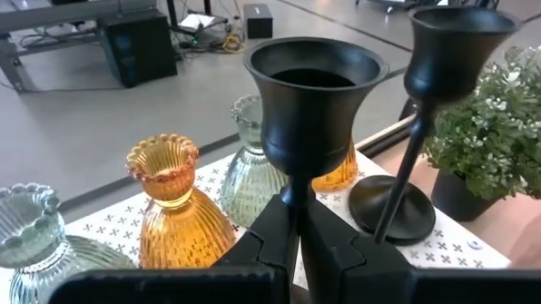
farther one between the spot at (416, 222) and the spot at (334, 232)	The spot at (416, 222).
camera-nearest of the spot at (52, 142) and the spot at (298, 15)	The spot at (52, 142).
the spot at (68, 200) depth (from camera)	148.5 cm.
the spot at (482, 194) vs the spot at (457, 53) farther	The spot at (482, 194).
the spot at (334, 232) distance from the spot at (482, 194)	32.5 cm.
